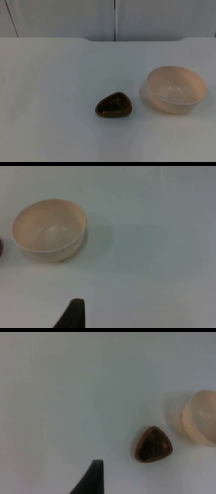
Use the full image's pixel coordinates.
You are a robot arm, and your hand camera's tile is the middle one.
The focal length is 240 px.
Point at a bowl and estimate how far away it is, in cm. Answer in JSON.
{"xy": [49, 229], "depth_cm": 54.3}
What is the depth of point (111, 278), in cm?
45.5
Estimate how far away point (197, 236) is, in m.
0.508
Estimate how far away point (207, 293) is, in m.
0.421
